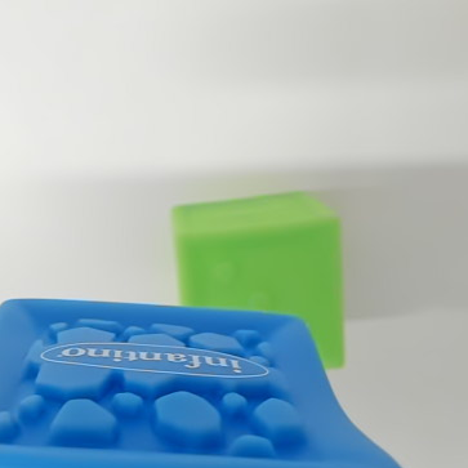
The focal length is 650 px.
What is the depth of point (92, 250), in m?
0.26
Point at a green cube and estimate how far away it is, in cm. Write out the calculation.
Location: (263, 253)
Edge pixels: (181, 285), (341, 278)
Apparent size = sqrt((341 - 181)^2 + (285 - 278)^2) = 160 px
Actual size: about 5.1 cm
Distance from the camera = focal length * actual size / apparent size = 650 * 5.1 / 160 = 20.7 cm
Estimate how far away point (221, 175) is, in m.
0.25
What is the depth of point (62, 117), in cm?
24.8
